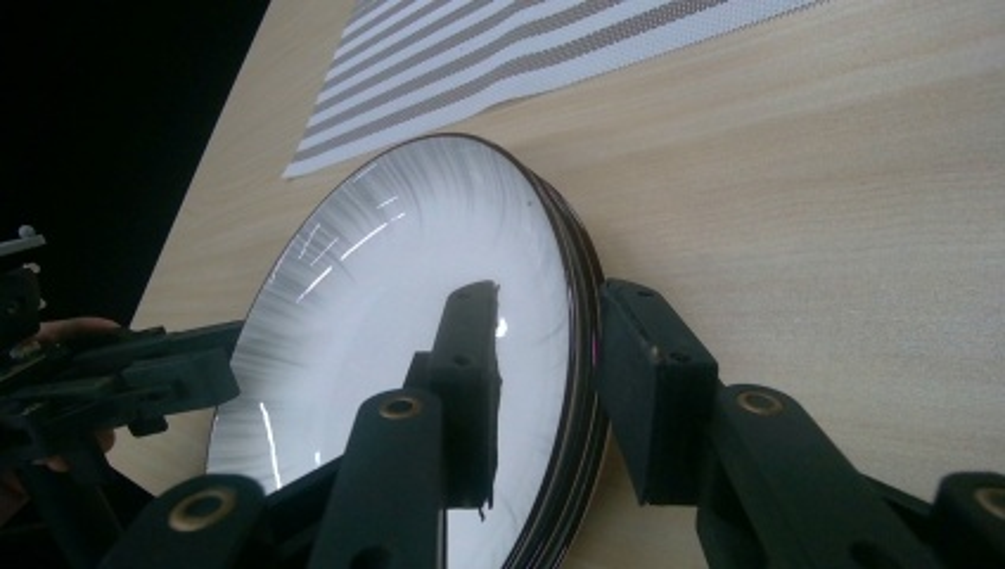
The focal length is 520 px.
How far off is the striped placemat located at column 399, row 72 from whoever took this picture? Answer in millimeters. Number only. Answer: 347
